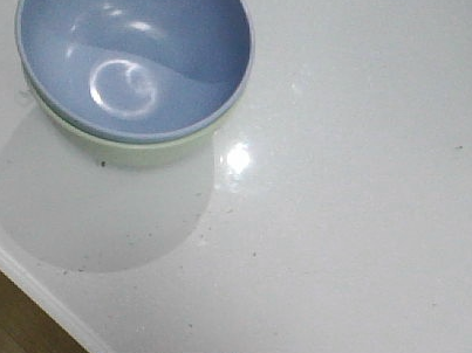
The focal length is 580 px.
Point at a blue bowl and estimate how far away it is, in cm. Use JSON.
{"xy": [138, 60], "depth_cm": 39.1}
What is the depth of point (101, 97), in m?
0.390
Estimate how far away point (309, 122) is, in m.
0.401
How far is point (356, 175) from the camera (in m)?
0.387
